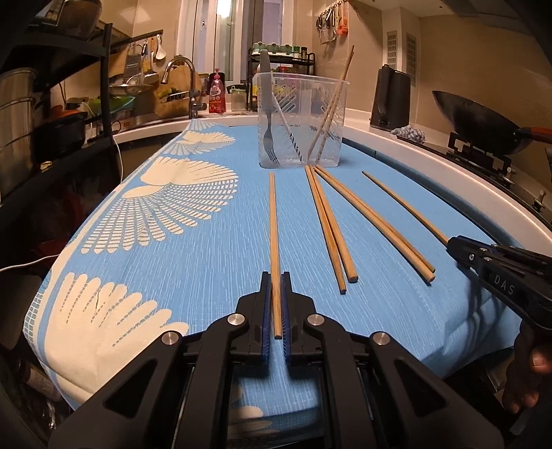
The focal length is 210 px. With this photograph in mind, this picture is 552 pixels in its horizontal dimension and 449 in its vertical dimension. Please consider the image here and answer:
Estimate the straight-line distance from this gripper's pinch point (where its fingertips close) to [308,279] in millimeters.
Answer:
21

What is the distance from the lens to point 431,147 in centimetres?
44.2

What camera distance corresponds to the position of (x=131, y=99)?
0.83 meters

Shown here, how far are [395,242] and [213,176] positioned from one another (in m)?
0.24

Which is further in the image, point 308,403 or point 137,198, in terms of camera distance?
point 137,198

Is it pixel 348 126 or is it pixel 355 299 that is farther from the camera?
pixel 348 126

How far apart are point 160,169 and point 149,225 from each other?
6.53 inches

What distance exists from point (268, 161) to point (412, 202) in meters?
0.23

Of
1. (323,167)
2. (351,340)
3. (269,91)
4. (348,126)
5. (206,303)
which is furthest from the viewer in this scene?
(348,126)

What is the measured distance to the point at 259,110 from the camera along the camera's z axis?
0.944 ft

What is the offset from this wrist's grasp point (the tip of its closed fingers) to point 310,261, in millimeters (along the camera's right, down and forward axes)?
(25, -8, 18)

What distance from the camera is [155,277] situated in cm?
12.6

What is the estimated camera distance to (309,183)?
10.76 inches

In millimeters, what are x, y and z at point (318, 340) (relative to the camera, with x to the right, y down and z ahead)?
(15, 43, 69)

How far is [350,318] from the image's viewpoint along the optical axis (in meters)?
0.11

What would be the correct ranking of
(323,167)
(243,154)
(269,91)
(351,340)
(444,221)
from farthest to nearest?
(243,154), (323,167), (269,91), (444,221), (351,340)

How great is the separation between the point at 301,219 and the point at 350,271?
8.0 cm

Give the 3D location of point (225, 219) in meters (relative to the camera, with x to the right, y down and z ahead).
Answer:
(-0.049, -0.005, 0.197)

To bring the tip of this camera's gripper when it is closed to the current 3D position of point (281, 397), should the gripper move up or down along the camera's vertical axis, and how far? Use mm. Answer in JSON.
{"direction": "down", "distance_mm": 42}

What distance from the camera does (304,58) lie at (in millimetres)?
988

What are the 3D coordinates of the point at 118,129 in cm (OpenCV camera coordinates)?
(-79.4, -47.6, 76.5)

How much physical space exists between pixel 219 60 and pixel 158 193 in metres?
1.35

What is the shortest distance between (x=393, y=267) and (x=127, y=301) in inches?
7.36

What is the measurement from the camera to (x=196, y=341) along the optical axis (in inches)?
2.65

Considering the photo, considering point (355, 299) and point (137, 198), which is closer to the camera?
point (355, 299)

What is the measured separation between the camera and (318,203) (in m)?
0.22

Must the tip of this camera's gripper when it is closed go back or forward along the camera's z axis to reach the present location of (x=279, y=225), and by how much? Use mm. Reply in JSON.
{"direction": "forward", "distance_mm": 59}
